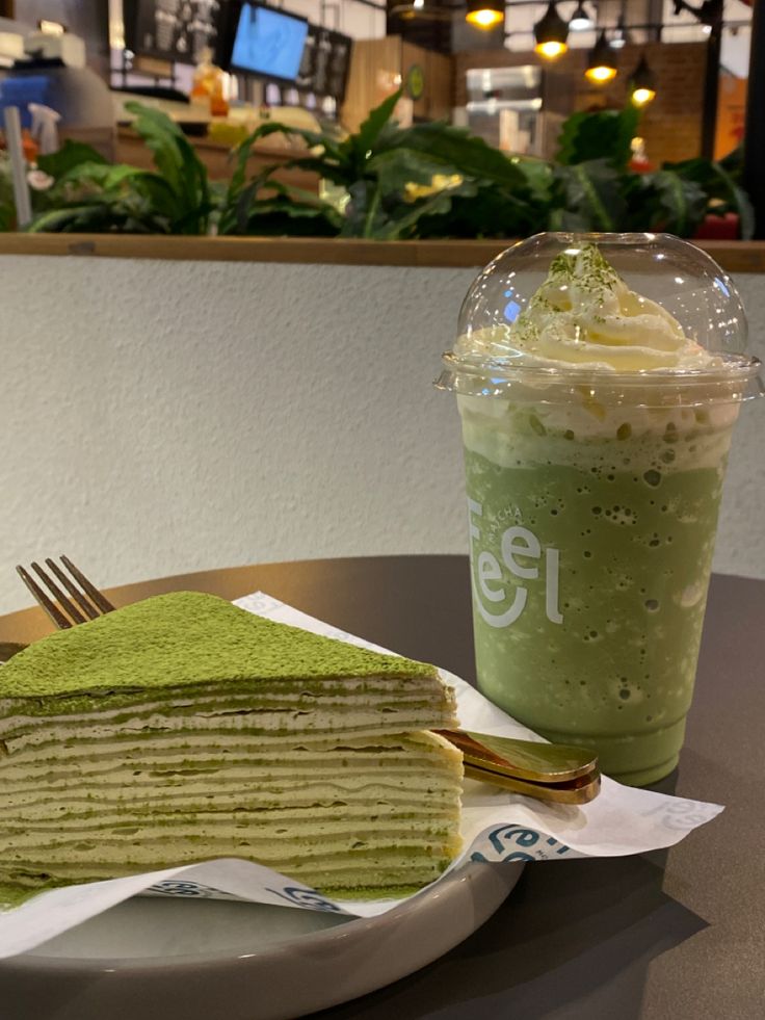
For the cup logo text "feel", the width is 2.9 cm.
For the silver fork, the width is 2.0 cm.
From one end to the other, the cup logo text "feel" is roughly 4.5 cm.
The maximum extent of the whipped cream swirl is roughly 7.7 cm.
